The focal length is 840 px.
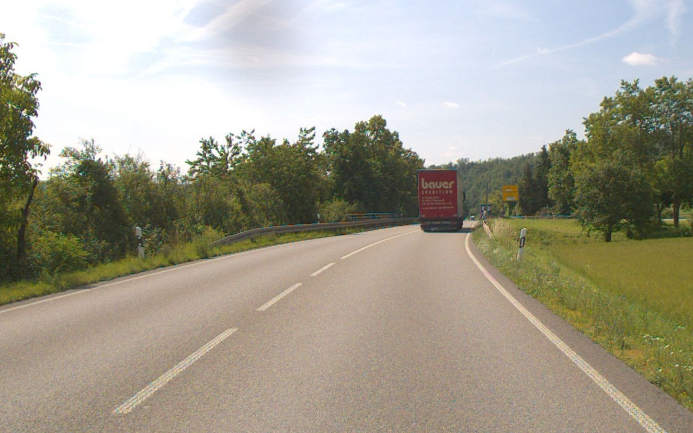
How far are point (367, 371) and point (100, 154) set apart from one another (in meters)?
22.2

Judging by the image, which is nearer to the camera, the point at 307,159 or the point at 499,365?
the point at 499,365

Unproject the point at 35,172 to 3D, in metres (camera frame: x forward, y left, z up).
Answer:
(21.25, 7.58, 1.02)

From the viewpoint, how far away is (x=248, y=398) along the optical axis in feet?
21.9

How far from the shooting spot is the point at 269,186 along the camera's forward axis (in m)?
53.2

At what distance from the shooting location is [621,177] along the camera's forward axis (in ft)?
224

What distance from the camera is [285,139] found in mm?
56252

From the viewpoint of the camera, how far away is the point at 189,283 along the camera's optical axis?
16.6 metres

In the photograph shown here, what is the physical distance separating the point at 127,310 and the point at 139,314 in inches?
19.6

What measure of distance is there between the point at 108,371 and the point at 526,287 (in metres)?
9.20

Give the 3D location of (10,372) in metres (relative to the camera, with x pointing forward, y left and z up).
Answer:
(7.93, 3.03, -1.35)

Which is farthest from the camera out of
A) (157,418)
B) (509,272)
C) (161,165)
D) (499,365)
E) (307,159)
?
(307,159)

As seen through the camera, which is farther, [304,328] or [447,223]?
[447,223]

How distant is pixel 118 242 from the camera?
89.9ft

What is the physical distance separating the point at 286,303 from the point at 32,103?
34.2 feet

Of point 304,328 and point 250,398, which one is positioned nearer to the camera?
point 250,398

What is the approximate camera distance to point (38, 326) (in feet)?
36.0

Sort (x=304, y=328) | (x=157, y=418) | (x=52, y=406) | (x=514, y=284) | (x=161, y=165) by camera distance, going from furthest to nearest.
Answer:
(x=161, y=165)
(x=514, y=284)
(x=304, y=328)
(x=52, y=406)
(x=157, y=418)

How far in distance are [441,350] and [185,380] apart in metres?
2.70

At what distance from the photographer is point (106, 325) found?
10.9 meters

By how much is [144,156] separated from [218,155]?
22178mm

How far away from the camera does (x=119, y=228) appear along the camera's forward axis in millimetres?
28110

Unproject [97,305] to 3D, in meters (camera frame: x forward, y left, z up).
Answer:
(13.16, 3.77, -1.28)
